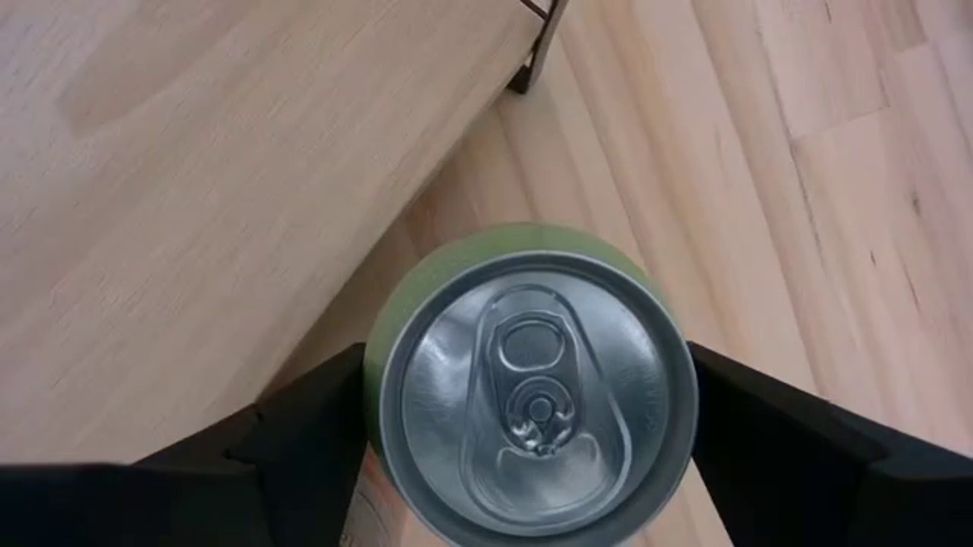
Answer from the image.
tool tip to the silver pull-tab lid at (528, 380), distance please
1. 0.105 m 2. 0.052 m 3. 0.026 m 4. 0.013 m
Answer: 3.
